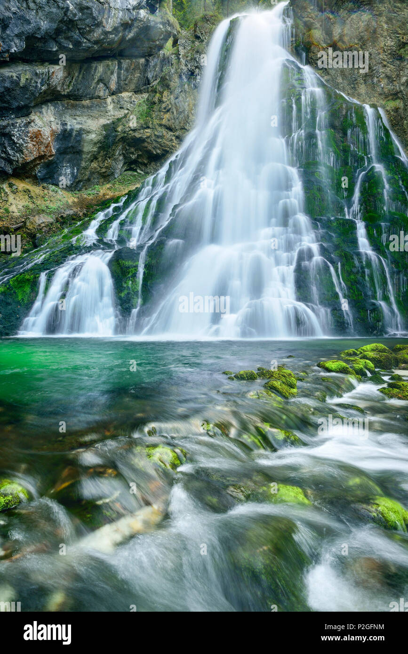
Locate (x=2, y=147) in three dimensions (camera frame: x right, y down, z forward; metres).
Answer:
(-12.95, -11.55, 23.97)

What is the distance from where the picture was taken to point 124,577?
2.67m

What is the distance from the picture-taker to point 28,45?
2203cm

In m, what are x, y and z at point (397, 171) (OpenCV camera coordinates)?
(10.21, -8.23, 19.72)

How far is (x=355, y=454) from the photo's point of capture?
15.6 ft

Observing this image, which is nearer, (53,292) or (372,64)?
(53,292)

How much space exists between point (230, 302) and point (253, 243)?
3423 millimetres

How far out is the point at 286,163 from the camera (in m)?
21.5

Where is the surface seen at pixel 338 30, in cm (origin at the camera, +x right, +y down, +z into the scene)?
(1006, -2225, 2802)

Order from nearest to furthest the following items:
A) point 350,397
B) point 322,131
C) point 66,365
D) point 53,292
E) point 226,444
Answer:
point 226,444 < point 350,397 < point 66,365 < point 53,292 < point 322,131

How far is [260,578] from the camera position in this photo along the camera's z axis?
8.83ft

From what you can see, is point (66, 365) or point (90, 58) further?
point (90, 58)

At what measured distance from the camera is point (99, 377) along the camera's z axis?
8.36 m

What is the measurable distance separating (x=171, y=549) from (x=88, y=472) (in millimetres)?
1172

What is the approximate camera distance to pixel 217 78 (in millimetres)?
29812

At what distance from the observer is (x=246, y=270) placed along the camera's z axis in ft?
54.1

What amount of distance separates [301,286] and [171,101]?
70.7ft

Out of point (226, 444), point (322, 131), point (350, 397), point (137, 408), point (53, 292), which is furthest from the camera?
point (322, 131)

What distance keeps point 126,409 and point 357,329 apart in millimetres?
12419

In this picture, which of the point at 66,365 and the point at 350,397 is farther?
the point at 66,365

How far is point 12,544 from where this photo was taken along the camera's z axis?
8.97 ft

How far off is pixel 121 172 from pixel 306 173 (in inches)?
640

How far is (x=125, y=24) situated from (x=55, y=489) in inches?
1171
